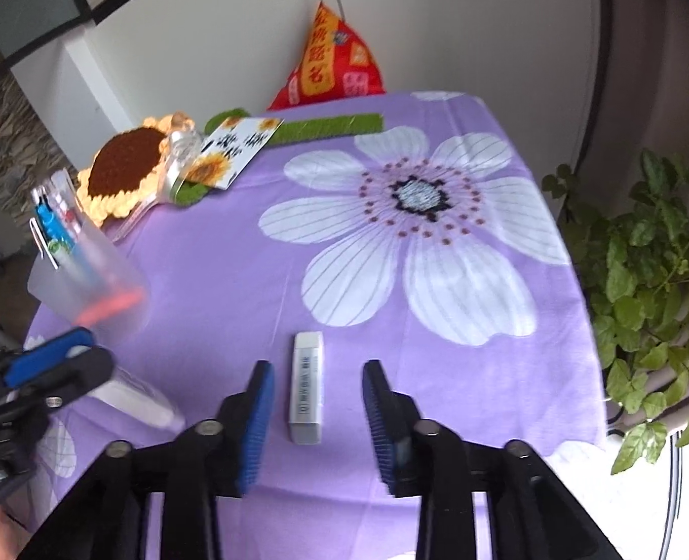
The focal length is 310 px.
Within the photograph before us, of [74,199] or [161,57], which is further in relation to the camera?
[161,57]

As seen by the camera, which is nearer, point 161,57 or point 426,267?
point 426,267

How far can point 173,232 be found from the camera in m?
0.281

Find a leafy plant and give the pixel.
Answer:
(652,266)

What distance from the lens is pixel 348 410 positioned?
0.160 metres

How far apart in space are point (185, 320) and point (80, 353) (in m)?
0.116

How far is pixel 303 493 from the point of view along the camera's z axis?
13.6cm

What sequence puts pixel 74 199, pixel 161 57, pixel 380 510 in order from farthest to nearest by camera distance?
pixel 161 57 → pixel 74 199 → pixel 380 510

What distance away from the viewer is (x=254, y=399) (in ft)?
0.295

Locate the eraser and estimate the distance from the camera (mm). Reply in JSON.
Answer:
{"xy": [306, 388], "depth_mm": 161}

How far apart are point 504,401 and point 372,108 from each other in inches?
13.48

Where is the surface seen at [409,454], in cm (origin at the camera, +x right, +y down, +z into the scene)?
(1.8, 4.5, 7.1)

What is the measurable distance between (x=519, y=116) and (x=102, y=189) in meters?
0.766

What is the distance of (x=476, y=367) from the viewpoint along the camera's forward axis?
0.160 meters

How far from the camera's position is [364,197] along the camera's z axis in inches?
10.02

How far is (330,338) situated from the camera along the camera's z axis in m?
0.188

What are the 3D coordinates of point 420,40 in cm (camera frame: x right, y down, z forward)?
(15.0, -44.2, 44.1)

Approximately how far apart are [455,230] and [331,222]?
9.6cm

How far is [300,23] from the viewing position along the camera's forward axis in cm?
42.3

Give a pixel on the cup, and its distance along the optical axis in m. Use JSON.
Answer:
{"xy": [84, 276], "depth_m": 0.160}
